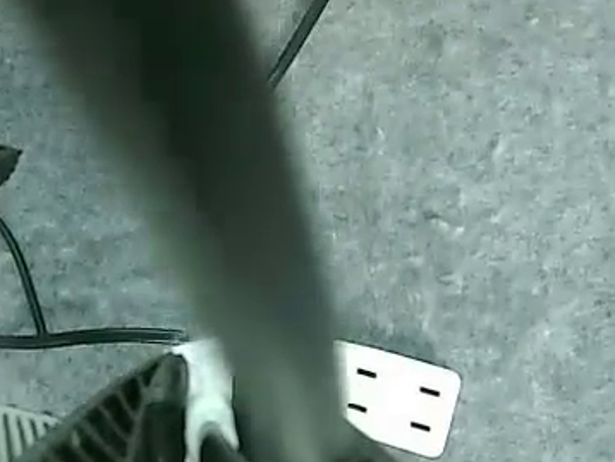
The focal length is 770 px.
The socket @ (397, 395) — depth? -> Its depth is about 25.9 cm.
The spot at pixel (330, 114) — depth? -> Its depth is about 29.7 cm.
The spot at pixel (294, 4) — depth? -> Its depth is about 30.6 cm.
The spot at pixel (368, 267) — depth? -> Its depth is about 28.6 cm.
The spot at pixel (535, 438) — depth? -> Its depth is about 26.9 cm.
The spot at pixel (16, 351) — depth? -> Its depth is about 29.7 cm.
